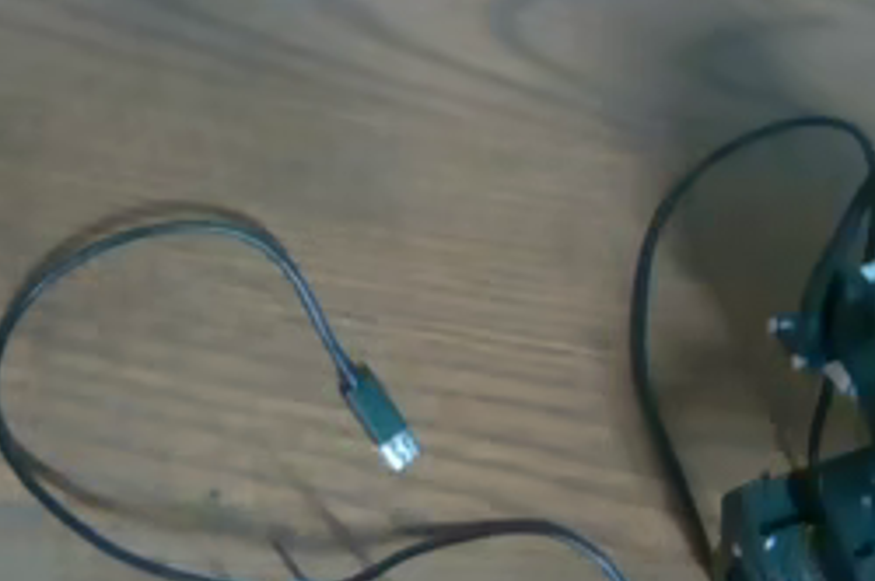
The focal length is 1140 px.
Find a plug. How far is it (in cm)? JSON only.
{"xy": [372, 404], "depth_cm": 47.2}
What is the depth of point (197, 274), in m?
0.47
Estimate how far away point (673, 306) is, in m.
0.53
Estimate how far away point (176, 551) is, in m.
0.44
